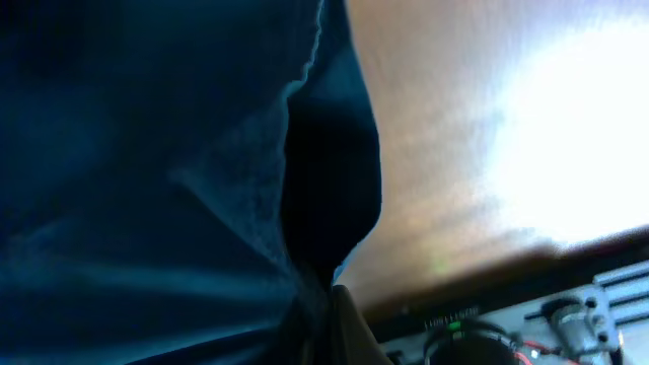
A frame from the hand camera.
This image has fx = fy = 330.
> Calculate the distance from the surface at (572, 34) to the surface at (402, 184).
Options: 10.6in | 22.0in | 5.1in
5.1in
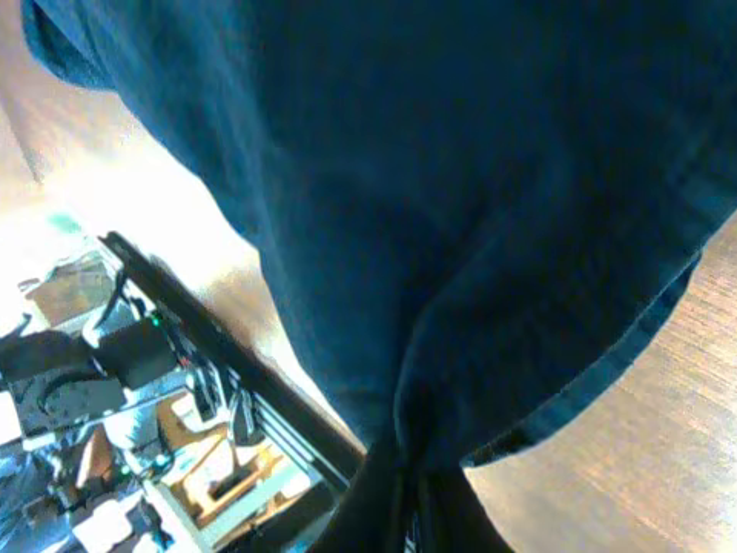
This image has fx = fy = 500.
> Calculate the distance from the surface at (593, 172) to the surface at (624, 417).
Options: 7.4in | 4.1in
4.1in
